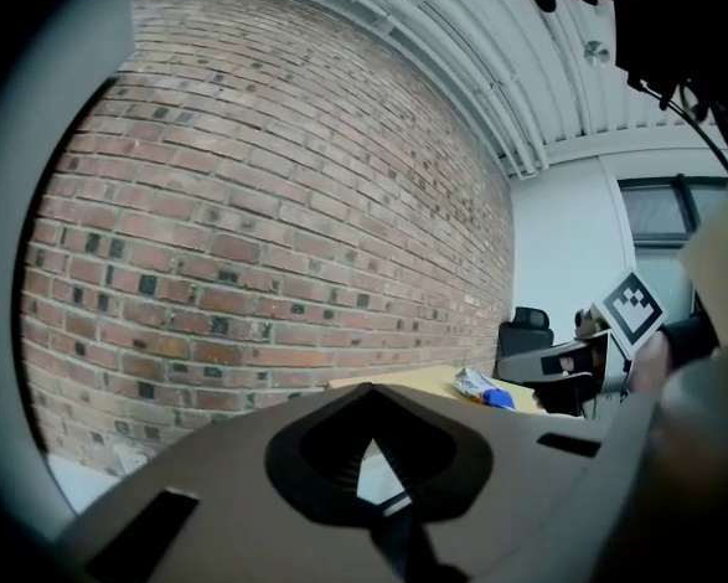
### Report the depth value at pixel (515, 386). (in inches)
Roughly 21.3 inches from the viewpoint.

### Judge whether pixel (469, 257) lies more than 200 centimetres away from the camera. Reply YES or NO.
NO.

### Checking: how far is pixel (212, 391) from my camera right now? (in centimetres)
33.3 centimetres, roughly.

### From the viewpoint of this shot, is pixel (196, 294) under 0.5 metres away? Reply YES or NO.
YES.

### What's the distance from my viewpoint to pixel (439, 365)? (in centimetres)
Looks like 81.4 centimetres.

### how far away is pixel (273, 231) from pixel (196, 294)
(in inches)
roughly 8.8 inches

